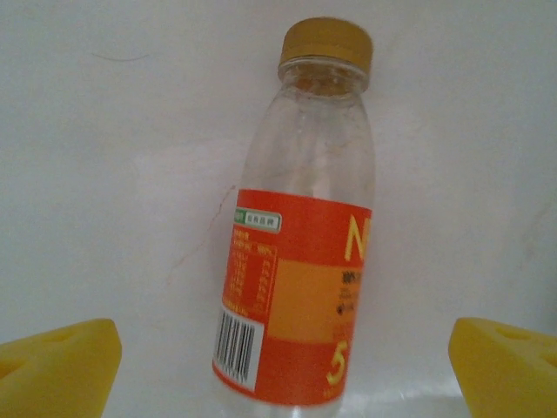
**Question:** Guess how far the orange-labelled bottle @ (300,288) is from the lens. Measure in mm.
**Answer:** Depth: 122 millimetres.

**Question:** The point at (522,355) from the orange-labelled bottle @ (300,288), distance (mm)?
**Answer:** Approximately 68 millimetres.

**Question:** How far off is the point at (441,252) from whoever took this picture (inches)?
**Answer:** It's roughly 7.0 inches from the lens.

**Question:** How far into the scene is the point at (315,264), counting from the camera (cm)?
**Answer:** Around 12.3 centimetres.

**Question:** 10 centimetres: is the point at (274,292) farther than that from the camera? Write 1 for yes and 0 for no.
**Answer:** 1

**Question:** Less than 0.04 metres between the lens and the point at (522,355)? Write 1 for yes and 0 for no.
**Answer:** 0

